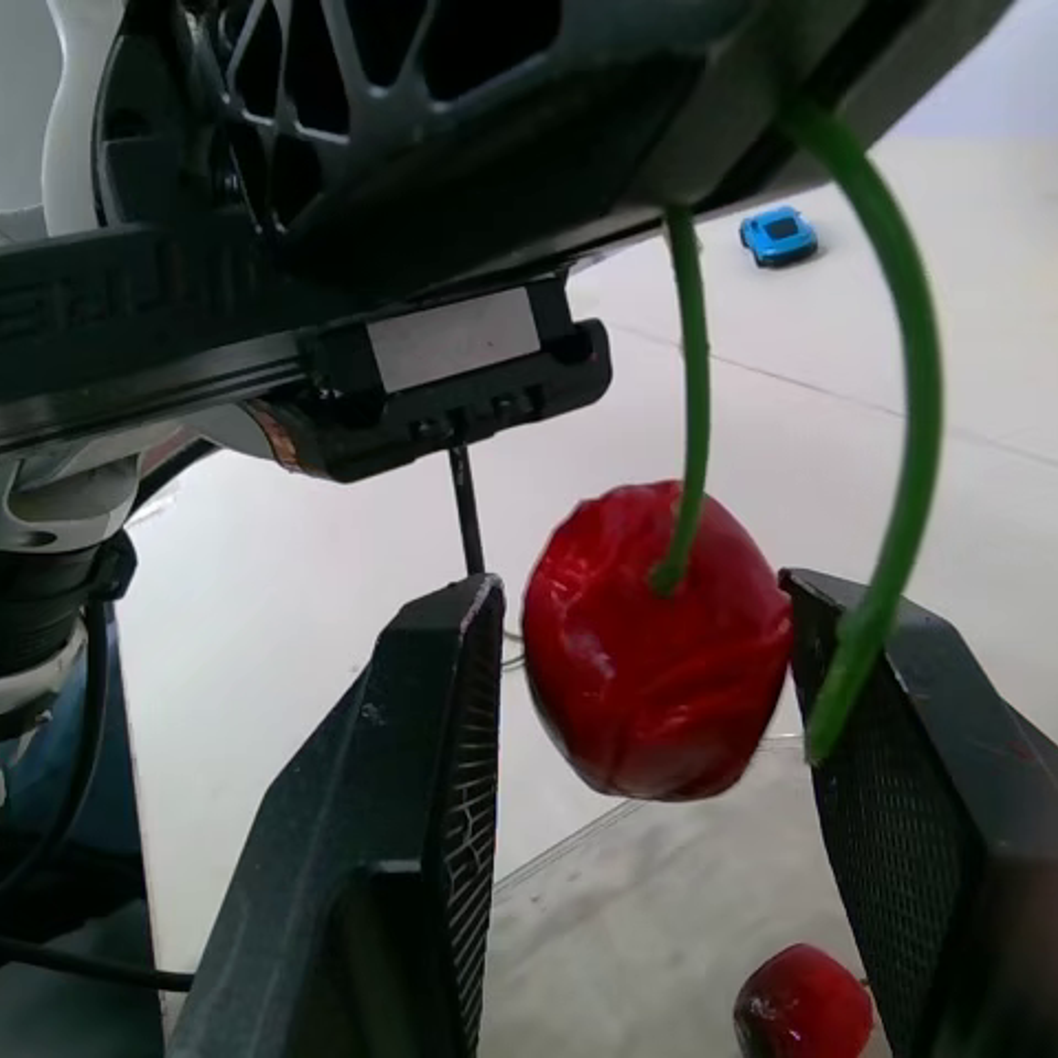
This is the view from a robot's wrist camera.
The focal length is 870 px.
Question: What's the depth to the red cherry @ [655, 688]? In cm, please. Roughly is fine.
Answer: 7

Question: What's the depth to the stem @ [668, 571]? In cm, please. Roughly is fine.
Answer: 8

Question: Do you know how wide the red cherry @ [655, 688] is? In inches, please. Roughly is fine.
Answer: 1

